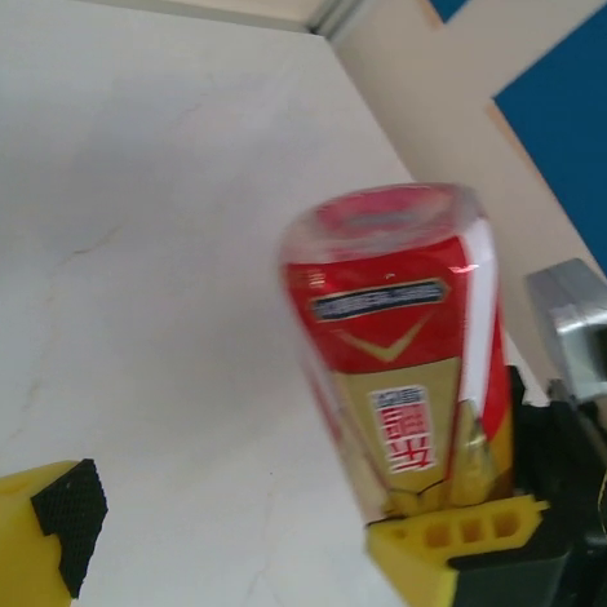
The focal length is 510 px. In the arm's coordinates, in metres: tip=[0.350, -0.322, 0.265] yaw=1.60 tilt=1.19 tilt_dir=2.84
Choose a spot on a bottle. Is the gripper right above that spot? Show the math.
Bottle: pixel (398, 355)
Where the gripper would land: (43, 594)
Gap right in the picture: about 0.032 m
Gap up in the picture: about 0.045 m
Picture right, in the arm's axes = (cos(yaw), sin(yaw)) = (cos(1.60), sin(1.60)) = (-0.029, 1.000)
Picture up, in the arm's axes = (-sin(yaw), cos(yaw)) = (-1.000, -0.029)
Move = gap right * picture right + gap up * picture up = 0.032 * (-0.029, 1.000) + 0.045 * (-1.000, -0.029) = (-0.046, 0.031) m
Goal = tip + move = (0.350, -0.322) + (-0.046, 0.031) = (0.304, -0.291) m
Distance to move = sqrt((-0.046)^2 + 0.031^2) = 0.055 m
Lined up (within 0.02 m)? 0.055 >= 0.02, so no
